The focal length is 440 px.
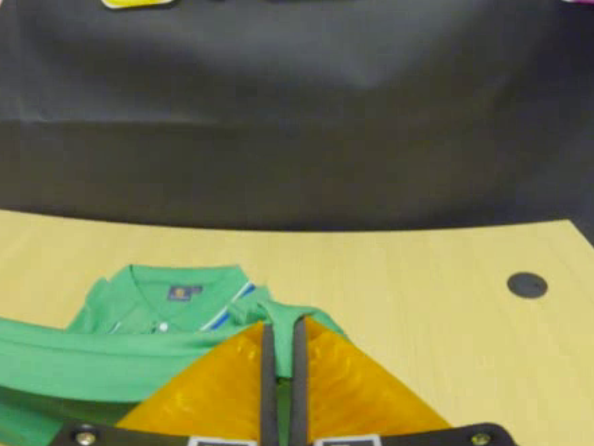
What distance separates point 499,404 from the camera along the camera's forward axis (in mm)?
340

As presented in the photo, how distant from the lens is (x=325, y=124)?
53.6 cm

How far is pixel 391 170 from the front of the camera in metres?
0.576

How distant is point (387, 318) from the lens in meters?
0.459

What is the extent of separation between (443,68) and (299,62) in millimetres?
183

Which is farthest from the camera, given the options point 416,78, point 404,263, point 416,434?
point 404,263

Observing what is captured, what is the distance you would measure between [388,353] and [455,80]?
0.377 m

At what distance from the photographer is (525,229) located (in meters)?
0.586

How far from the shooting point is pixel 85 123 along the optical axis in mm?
548

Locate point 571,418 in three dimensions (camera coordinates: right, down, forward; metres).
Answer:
(0.253, 0.226, 0.305)

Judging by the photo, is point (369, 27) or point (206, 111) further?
point (206, 111)

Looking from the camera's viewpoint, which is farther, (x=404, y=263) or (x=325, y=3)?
(x=404, y=263)

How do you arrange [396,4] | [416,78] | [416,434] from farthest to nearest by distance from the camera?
[416,78] → [396,4] → [416,434]

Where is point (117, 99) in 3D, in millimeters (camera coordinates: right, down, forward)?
(-244, -182, 526)

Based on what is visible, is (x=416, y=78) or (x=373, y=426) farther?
(x=416, y=78)

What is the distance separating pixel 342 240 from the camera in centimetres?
59.7

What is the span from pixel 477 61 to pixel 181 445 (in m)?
0.552

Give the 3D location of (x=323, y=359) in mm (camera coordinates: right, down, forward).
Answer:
(8, 48, 127)

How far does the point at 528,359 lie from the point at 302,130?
0.413 metres

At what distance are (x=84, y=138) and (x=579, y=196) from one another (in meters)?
0.776

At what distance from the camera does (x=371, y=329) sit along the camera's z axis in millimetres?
446

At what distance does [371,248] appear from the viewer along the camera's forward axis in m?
0.579

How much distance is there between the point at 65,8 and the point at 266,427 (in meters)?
0.613
